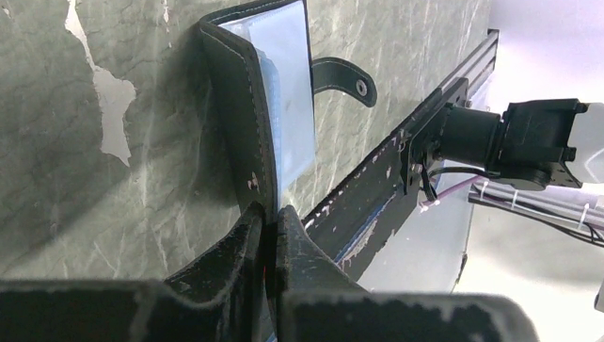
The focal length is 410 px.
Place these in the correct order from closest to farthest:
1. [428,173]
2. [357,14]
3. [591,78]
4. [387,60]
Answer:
[357,14]
[387,60]
[428,173]
[591,78]

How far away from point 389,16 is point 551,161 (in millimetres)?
206

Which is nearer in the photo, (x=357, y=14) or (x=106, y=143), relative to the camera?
(x=106, y=143)

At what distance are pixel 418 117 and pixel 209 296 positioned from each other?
0.394m

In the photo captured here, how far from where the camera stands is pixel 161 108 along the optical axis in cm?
16.6

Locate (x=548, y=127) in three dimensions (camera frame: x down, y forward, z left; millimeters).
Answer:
(-42, 392, -236)

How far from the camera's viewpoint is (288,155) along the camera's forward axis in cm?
22.5

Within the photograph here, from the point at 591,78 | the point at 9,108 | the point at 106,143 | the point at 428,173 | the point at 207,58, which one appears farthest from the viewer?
the point at 591,78

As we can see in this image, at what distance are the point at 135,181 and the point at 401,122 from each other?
11.74 inches

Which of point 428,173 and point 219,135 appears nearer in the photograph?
point 219,135

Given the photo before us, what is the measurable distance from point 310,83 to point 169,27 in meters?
0.095

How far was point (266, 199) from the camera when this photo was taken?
13.3cm

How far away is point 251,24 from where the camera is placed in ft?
0.594

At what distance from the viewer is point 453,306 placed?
1.34 inches

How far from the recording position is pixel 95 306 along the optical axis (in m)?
0.033

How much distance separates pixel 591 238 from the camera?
70.5 centimetres

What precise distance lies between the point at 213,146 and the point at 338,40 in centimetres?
12.2

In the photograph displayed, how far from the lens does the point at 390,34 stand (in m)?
0.329

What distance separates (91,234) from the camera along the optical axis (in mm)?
154

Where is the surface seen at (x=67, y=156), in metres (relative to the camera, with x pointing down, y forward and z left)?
(-0.005, 0.139, 0.082)

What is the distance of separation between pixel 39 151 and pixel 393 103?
29.8 cm

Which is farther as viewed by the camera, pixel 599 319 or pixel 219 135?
pixel 599 319

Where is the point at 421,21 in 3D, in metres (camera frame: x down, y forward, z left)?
(-0.139, 0.376, -0.110)
